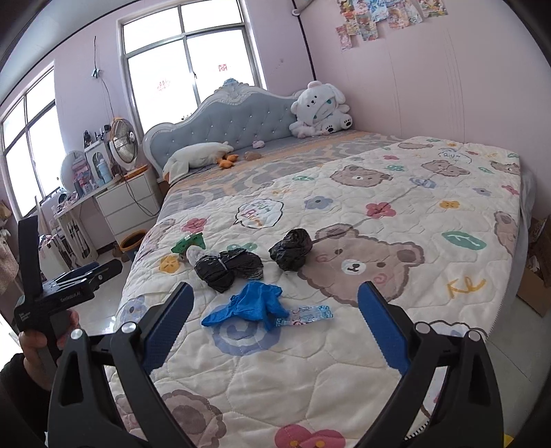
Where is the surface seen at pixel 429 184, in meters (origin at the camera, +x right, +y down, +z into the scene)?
(0.507, -0.131, 0.564)

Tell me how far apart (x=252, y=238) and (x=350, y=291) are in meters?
0.273

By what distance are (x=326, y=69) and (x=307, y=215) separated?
2.252 meters

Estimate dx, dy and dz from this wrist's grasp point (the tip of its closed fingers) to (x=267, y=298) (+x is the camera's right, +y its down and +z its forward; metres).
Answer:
(-0.015, 0.067, 0.152)

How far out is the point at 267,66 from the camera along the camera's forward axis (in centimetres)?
191.7

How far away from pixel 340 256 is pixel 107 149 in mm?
2322

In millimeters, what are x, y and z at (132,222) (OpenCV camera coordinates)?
(-1351, -16, 1641)

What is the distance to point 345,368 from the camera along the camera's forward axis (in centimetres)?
19.5

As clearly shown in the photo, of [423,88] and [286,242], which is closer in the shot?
[286,242]

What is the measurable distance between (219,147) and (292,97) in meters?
1.048

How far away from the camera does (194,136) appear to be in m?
1.833

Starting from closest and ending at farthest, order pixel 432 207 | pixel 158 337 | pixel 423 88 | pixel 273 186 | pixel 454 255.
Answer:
pixel 158 337 < pixel 454 255 < pixel 432 207 < pixel 273 186 < pixel 423 88

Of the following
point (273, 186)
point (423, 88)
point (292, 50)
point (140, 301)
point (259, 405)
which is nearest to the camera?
point (259, 405)

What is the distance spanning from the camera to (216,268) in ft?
1.185

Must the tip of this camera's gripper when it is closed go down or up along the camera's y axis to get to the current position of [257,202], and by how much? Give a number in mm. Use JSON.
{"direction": "up", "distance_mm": 107}

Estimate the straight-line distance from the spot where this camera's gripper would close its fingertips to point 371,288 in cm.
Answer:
5.7

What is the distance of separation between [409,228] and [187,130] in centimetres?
203.7

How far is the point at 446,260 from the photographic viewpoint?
284 millimetres

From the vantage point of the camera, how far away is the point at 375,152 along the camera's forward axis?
1.021 metres

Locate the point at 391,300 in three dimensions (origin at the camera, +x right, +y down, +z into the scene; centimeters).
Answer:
(16.7, 11.2, 26.4)

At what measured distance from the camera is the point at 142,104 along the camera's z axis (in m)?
1.691

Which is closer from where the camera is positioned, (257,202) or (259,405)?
(259,405)

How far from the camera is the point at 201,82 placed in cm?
187.0

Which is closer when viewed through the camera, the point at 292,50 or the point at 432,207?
the point at 432,207

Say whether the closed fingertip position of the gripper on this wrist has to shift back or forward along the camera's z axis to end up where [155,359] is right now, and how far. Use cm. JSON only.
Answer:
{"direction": "back", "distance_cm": 6.7}

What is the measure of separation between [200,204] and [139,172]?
1220 mm

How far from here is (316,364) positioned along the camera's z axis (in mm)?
207
